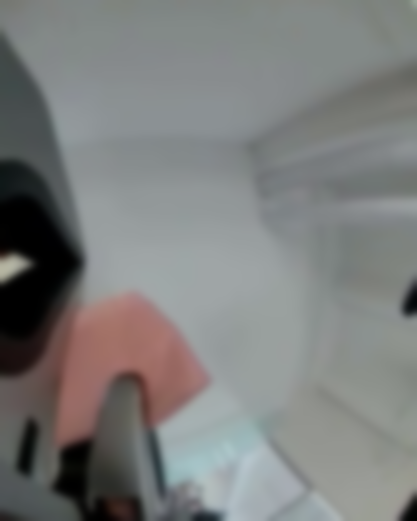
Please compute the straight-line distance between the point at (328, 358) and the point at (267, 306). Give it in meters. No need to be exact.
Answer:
1.77
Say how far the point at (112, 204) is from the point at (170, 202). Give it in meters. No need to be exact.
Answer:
0.30
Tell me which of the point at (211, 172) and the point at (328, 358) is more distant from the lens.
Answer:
point at (328, 358)
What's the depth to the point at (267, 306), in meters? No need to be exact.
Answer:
1.33
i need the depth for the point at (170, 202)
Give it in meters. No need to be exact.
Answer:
0.89
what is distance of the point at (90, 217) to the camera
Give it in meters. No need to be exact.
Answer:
0.72
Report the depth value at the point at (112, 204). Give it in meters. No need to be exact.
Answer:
0.76
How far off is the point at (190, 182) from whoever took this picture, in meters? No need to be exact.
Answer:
0.93
